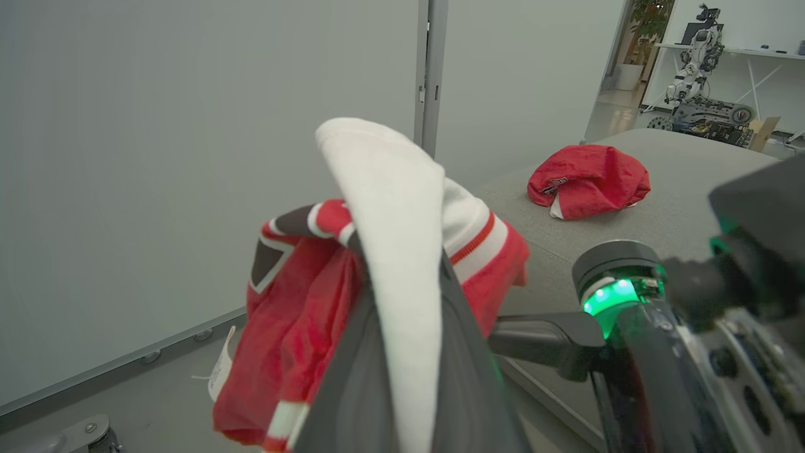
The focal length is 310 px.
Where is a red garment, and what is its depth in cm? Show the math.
Location: (591, 173)
Edge pixels: (579, 145), (595, 215)
Apparent size = √((595 − 579)² + (215 − 145)²) = 72 px
Real size ≈ 11.7 cm
Distance = focal length × real size ÷ apparent size = 310 × 11.7 ÷ 72 = 50.4 cm
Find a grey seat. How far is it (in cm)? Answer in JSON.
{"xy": [688, 162], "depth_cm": 73.7}
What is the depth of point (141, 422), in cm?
50.9
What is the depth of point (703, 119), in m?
2.150
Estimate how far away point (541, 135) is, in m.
1.178
